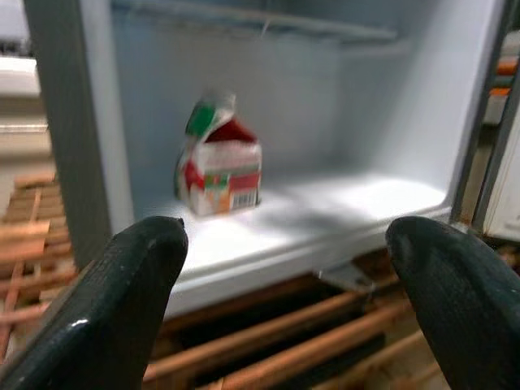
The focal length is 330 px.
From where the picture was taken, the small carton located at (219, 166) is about 32 cm away.
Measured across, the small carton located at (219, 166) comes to 8 cm.
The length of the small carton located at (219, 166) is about 12 cm.
